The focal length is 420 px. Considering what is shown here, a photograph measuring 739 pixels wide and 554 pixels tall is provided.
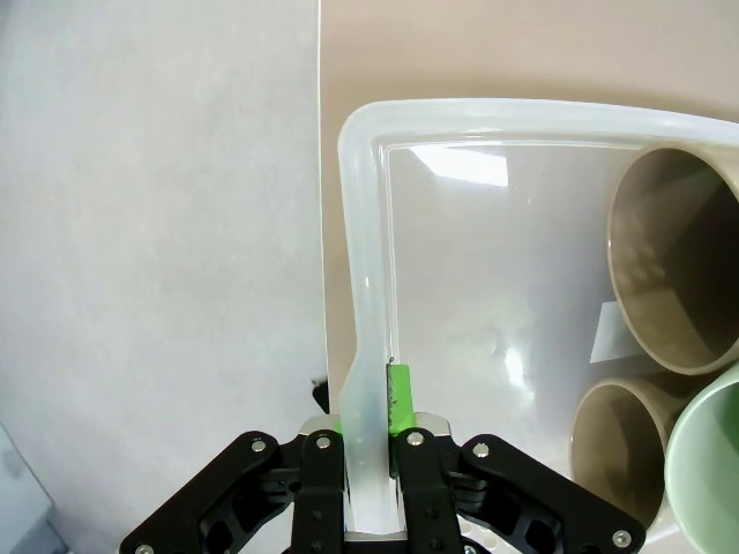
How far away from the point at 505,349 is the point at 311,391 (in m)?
1.238

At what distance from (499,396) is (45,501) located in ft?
13.102

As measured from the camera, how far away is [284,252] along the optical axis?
1.223 m

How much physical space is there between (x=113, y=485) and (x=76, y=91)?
85.58 inches

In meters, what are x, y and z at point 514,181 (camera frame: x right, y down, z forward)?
(0.074, -0.052, 0.201)

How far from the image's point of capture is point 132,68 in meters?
1.089

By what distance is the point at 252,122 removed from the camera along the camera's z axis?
43.12 inches

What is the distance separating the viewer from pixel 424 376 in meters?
0.239

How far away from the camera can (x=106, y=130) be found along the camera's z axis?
3.893 ft

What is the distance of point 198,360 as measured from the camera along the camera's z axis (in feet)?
4.756

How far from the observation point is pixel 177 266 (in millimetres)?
1318

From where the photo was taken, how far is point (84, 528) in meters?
2.498

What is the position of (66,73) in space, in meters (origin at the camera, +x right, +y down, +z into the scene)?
(-1.132, -0.785, 1.125)

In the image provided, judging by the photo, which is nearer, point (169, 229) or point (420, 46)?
point (420, 46)

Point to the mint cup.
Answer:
[710,463]

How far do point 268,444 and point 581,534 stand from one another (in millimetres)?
83

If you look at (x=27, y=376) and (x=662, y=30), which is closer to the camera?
(x=662, y=30)

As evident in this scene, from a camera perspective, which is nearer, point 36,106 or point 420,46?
point 420,46
